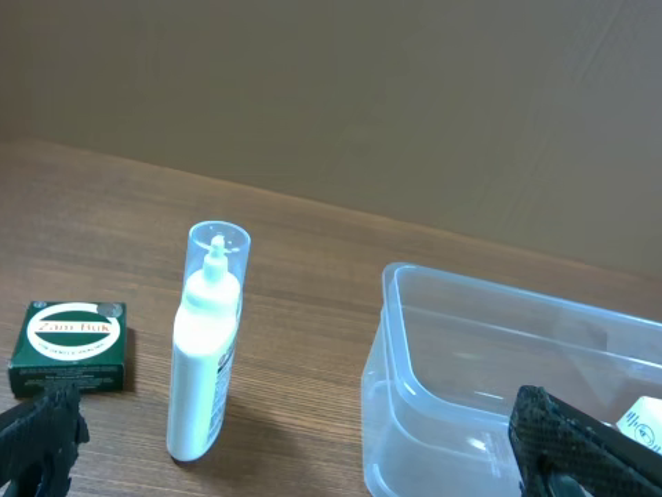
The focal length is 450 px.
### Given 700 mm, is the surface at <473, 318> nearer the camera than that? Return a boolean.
True

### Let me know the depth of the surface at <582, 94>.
545 mm.

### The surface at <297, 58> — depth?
524 mm.

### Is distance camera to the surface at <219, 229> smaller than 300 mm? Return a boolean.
True

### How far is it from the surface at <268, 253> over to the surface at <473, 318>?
225 mm.

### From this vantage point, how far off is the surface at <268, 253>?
470 mm.

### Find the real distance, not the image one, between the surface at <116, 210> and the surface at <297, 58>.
270 mm.

